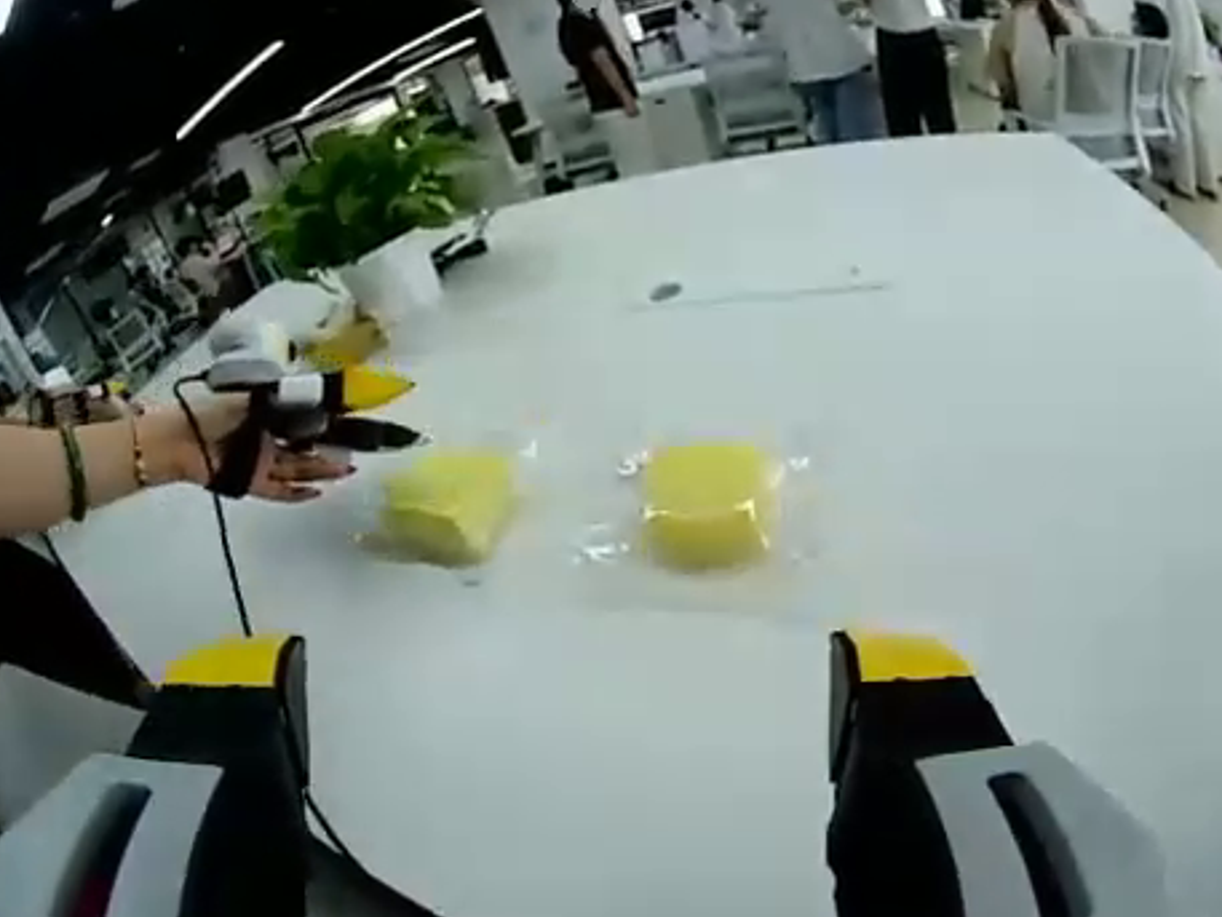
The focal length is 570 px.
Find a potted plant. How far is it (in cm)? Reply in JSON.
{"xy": [381, 183], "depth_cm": 76.2}
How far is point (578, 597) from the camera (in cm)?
33.2
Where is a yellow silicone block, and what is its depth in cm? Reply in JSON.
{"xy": [707, 490], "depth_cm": 31.9}
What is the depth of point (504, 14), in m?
4.382
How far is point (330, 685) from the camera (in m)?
0.328
